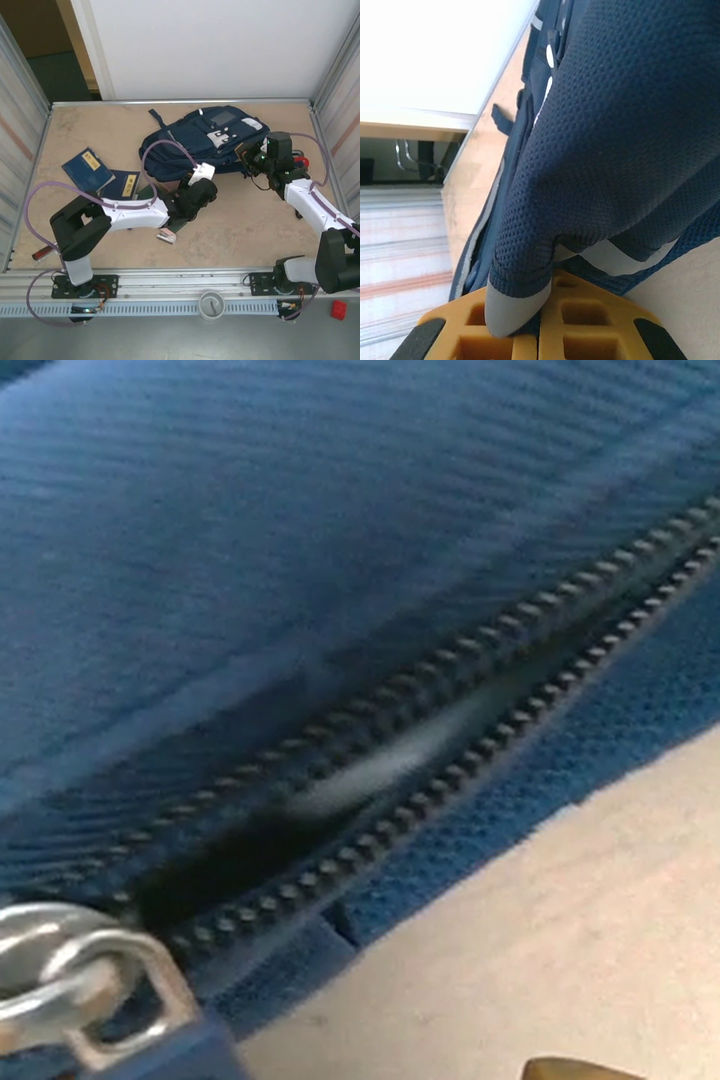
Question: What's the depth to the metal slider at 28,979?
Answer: 6.1 cm

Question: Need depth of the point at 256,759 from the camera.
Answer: 6.5 cm

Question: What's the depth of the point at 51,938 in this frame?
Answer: 6.1 cm

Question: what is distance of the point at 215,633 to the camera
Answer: 6.0 cm

